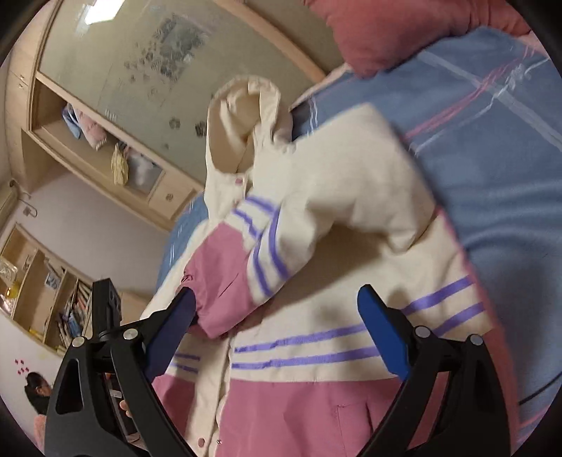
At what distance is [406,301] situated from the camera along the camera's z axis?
0.118m

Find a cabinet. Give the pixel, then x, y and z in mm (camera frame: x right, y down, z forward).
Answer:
(105, 154), at (-1194, -511, 1070)

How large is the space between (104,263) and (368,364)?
220.7cm

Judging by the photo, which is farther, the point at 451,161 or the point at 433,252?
the point at 451,161

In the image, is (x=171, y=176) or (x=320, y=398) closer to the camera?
(x=320, y=398)

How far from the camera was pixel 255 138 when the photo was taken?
454 mm

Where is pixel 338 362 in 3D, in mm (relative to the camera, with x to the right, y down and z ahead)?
(43, 97, 131)

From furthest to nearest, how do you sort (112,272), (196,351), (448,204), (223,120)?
(112,272), (223,120), (196,351), (448,204)

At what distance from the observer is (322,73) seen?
616 millimetres

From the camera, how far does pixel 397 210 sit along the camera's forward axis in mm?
127

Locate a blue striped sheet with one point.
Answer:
(491, 147)

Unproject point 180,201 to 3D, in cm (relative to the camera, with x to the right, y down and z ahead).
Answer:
(-60.1, -16.5, 122.4)

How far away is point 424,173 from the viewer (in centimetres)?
17.5

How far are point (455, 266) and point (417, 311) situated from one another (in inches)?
1.62

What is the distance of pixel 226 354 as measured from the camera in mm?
239

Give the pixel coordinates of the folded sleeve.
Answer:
(224, 281)

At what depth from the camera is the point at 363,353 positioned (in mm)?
122

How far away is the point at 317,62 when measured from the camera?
1.973ft

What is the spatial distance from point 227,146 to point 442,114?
0.412 meters

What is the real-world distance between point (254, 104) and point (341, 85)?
0.726ft
